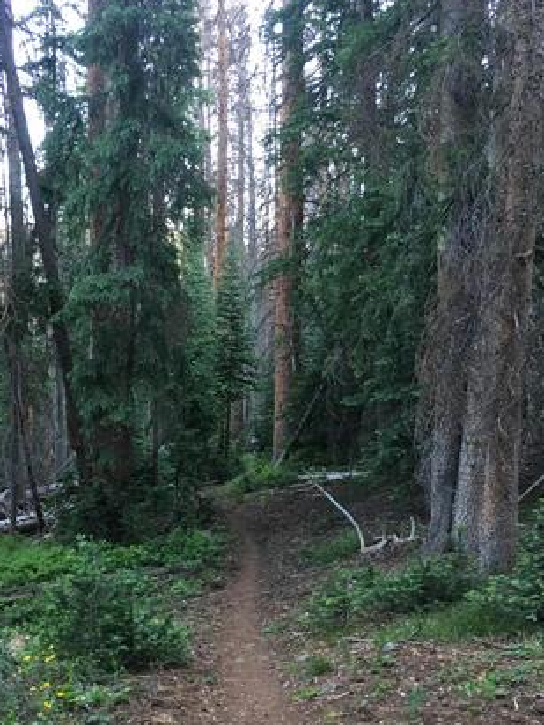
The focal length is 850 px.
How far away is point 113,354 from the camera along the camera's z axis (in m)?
15.7

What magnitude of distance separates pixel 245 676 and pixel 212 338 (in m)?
16.7

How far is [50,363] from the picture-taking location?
1903 cm

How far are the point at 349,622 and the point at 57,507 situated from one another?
934 cm

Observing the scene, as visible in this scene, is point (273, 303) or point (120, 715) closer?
point (120, 715)

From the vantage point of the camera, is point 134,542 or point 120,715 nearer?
point 120,715

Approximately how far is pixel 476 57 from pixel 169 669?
22.3ft

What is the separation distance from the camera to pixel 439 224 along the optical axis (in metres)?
10.3

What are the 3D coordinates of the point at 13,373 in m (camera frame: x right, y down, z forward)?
(-4.54, 0.20, 14.82)

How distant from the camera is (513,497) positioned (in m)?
8.94

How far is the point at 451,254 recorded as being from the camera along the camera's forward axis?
9244 mm

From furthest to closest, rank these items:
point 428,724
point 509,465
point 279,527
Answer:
point 279,527, point 509,465, point 428,724

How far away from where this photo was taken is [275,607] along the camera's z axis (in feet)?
35.1

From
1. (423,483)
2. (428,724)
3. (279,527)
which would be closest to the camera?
(428,724)

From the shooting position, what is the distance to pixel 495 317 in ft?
28.8

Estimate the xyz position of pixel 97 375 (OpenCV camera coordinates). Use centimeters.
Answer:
(-322, 25, 1565)

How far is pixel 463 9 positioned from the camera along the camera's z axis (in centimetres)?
977

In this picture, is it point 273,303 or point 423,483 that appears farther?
point 273,303

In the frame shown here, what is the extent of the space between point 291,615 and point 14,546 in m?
7.58

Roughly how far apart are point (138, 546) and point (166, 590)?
272cm

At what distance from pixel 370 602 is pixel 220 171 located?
24493 millimetres

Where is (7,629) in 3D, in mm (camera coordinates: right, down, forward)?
(-2926, 2953, 9181)

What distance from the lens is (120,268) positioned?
15582 mm
